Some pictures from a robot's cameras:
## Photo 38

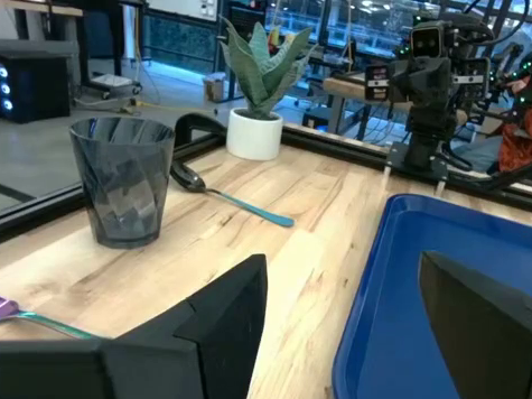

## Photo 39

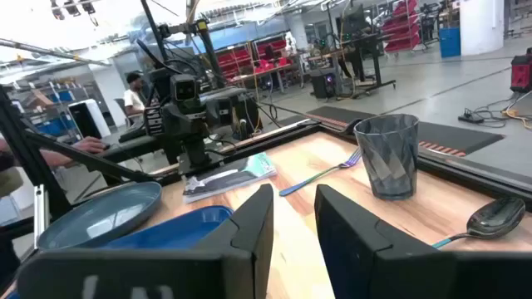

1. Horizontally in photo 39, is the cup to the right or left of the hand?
right
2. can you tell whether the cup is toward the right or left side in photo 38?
left
